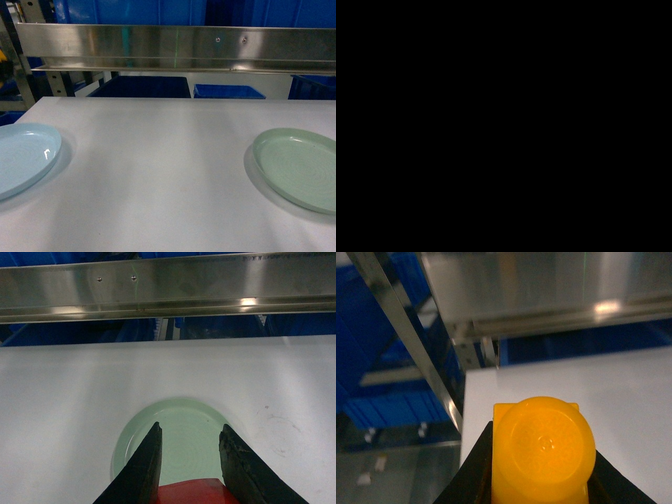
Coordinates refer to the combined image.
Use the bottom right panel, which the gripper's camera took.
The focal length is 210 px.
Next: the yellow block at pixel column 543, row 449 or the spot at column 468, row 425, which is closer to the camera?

The yellow block at pixel column 543, row 449, I think.

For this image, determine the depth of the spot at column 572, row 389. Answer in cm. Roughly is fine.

I'd estimate 31 cm.

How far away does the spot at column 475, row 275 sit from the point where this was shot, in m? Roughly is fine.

About 0.22 m.

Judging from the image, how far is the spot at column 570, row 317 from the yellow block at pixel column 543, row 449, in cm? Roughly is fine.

Looks like 25 cm.

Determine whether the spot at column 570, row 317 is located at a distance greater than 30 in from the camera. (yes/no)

No.

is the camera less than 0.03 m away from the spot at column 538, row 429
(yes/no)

No.

